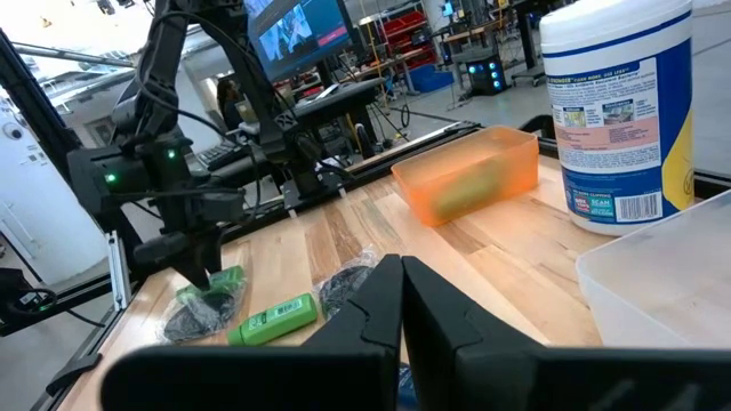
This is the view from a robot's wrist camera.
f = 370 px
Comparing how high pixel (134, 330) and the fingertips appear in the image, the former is lower.
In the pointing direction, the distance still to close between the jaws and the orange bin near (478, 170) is 0.366 meters.
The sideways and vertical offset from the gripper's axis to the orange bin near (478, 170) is 0.132 meters right and 0.067 meters down.
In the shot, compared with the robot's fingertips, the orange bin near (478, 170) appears higher.
